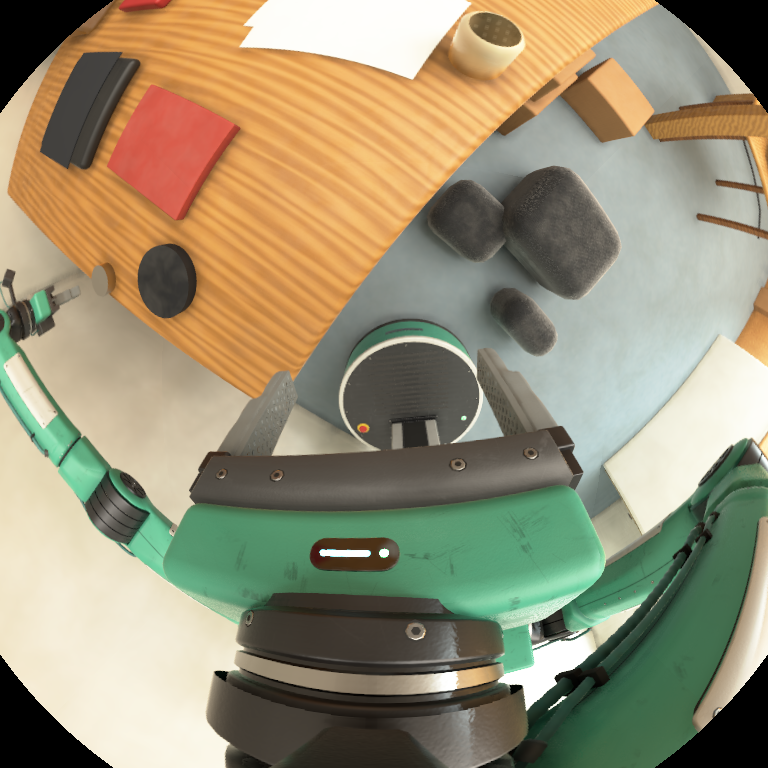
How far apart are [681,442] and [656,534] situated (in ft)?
6.662

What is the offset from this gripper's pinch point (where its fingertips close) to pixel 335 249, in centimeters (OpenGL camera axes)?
(-7.0, 19.1, -21.4)

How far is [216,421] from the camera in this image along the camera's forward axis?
102.5 cm

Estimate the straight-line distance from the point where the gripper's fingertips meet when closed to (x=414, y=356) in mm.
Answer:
835

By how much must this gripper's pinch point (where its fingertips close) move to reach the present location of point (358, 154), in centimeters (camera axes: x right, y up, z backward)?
(-3.5, 31.3, -13.8)

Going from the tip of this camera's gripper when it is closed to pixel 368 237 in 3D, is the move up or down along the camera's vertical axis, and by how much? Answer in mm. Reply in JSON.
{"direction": "up", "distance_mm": 204}

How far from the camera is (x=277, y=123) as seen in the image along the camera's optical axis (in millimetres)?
268

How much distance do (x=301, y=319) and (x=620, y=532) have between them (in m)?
3.225

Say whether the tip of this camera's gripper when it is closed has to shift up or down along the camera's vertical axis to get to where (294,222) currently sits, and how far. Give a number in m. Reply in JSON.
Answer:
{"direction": "up", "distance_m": 0.231}

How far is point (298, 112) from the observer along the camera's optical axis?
0.260m

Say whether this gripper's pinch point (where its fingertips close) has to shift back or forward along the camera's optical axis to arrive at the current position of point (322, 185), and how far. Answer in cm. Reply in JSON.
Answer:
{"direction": "forward", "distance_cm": 16.2}

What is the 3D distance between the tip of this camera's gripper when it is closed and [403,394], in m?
0.911

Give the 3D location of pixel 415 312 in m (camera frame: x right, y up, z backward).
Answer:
(0.134, 0.305, -1.176)

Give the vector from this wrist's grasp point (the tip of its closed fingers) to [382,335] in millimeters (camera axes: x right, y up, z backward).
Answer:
(-5, 173, -870)

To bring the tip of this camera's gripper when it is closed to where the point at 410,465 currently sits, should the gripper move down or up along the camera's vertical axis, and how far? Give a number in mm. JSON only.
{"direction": "down", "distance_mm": 27}

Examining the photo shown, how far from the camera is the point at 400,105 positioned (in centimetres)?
25.8

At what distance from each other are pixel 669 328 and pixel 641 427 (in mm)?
825

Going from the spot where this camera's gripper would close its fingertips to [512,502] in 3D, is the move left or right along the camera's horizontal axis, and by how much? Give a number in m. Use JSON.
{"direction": "right", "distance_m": 0.030}

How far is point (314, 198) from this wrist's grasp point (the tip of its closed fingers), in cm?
32.7

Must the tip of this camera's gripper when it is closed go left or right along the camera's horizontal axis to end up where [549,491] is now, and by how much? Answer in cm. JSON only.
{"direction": "right", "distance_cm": 4.0}
